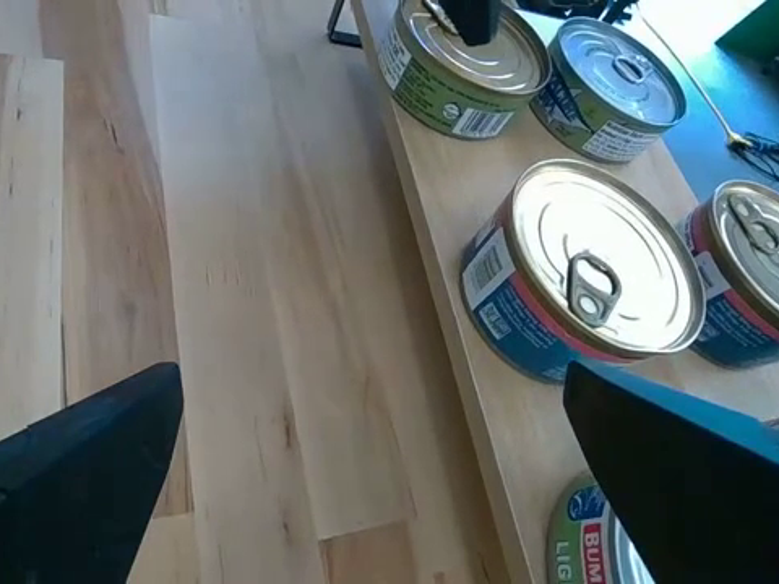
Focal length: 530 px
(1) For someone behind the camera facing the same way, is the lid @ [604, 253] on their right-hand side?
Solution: Yes
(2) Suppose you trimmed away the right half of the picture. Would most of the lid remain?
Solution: No
